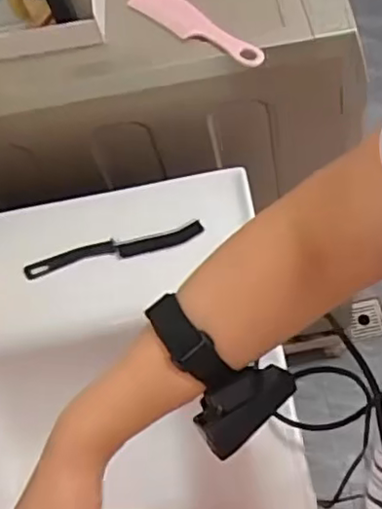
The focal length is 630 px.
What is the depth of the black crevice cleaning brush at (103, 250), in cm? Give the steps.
Edges: (23, 271), (204, 229)
Real span parallel to the image plane ≈ 21.6 cm
Span in pixels = sqrt((204 - 23)^2 + (271 - 229)^2) = 186 px
Distance = focal length * real span / span in pixels = 630 * 21.6 / 186 = 73.2 cm
